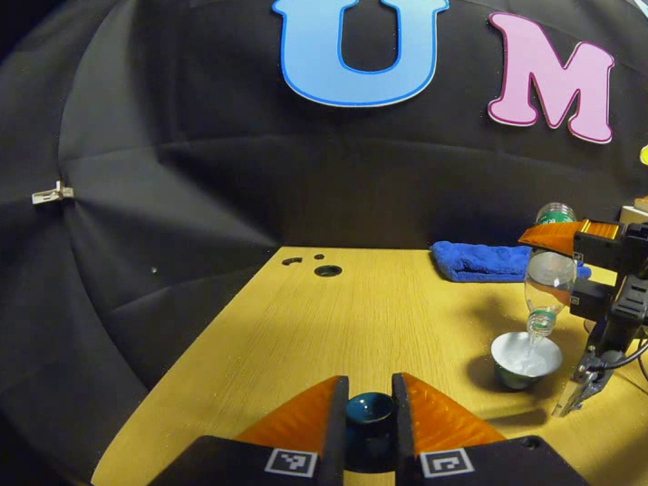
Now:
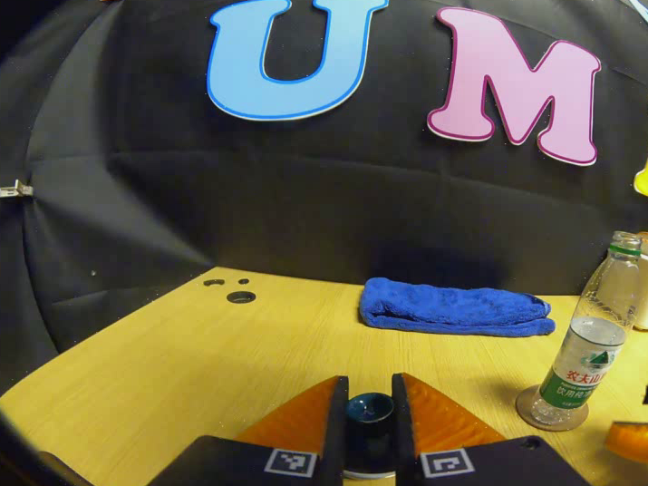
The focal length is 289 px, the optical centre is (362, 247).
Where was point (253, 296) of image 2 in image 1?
[338, 269]
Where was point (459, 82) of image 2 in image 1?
[510, 78]
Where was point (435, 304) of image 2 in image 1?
[496, 259]
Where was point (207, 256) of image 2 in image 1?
[274, 238]
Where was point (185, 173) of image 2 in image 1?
[257, 157]
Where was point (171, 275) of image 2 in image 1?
[236, 261]
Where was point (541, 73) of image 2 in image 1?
[570, 70]
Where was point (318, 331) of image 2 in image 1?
[415, 290]
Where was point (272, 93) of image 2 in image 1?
[355, 82]
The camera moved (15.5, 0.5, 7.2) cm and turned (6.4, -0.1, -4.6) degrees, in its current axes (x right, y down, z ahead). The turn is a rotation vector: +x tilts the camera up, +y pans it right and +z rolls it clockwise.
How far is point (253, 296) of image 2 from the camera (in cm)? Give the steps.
Match in image 1: (338, 269)
Lens distortion: too large to triangulate
Depth ≈ 51.3 cm
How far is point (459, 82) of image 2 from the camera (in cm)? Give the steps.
Match in image 1: (510, 78)
Lens distortion: too large to triangulate
Depth ≈ 38.3 cm
